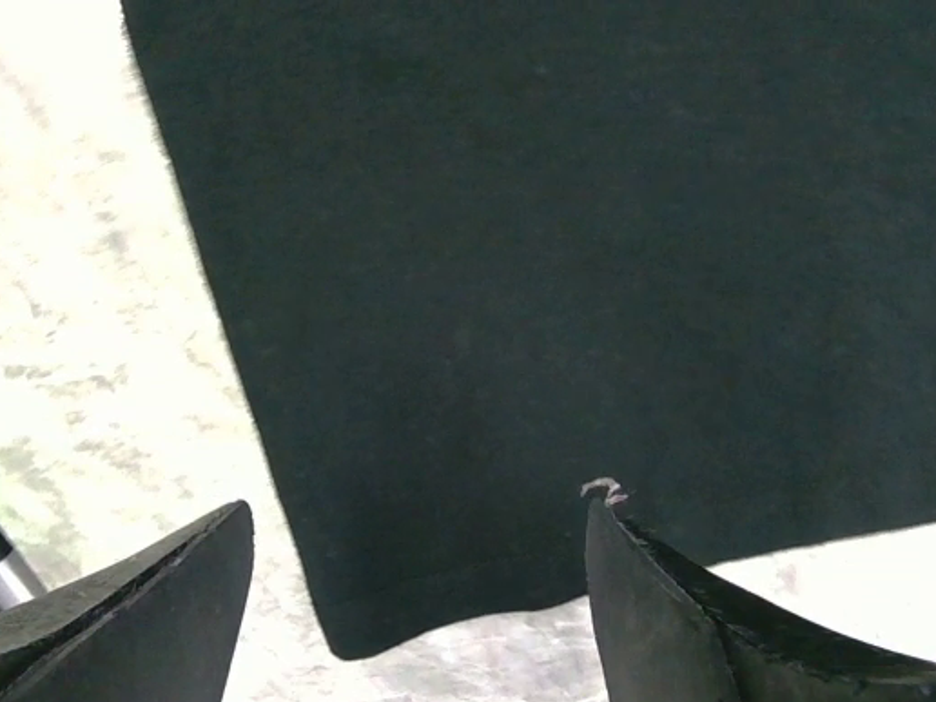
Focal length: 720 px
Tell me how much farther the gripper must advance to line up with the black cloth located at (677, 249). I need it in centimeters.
7.2 centimeters
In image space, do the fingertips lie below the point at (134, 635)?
no
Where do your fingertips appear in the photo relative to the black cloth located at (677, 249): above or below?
below
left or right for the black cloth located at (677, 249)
right
